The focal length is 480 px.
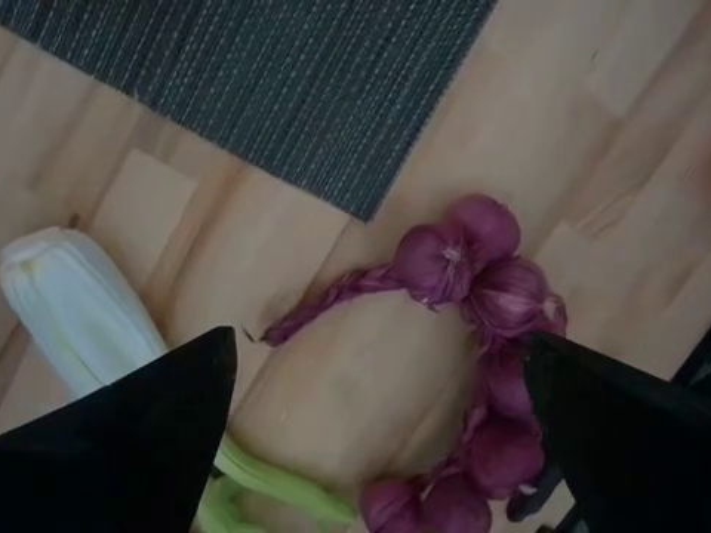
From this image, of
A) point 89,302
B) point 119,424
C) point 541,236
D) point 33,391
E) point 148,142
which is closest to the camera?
point 119,424

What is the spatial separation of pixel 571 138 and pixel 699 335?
0.750 ft

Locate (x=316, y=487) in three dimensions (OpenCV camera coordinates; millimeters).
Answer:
(-30, 168, 360)

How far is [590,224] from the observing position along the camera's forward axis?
360mm

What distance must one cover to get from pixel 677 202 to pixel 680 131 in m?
0.054

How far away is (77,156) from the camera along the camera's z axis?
0.266 m

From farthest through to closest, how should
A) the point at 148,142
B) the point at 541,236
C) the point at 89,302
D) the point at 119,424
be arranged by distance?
the point at 541,236, the point at 148,142, the point at 89,302, the point at 119,424

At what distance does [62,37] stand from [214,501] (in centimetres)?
29.6

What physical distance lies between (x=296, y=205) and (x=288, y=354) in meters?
0.105

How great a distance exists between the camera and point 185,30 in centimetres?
26.0

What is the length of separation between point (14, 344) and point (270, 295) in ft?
0.522

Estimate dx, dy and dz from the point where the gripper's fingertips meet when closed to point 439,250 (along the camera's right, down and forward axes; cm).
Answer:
(3.8, -2.9, 15.6)

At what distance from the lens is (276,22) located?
0.270m

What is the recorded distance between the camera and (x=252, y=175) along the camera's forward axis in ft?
0.958

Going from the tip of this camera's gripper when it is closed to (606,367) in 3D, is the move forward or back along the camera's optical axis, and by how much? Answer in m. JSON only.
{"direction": "back", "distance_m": 0.025}

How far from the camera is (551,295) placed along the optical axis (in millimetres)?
308

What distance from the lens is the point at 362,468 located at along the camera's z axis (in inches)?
14.93

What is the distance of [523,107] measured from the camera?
0.321 metres

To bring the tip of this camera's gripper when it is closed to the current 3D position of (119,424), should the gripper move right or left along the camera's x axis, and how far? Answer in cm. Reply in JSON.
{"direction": "left", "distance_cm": 3.9}

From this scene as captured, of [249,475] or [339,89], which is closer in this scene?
[339,89]

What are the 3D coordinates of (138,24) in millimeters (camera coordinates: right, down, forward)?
(-117, -130, 254)

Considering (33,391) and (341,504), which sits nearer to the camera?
(33,391)

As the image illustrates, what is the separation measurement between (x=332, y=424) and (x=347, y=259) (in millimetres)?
129

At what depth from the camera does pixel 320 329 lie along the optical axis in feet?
1.096

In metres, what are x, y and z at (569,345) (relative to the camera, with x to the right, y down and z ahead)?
(0.043, 0.016, 0.097)

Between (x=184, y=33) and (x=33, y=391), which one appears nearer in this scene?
(x=184, y=33)

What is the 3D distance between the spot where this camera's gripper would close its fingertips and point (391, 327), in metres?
0.240
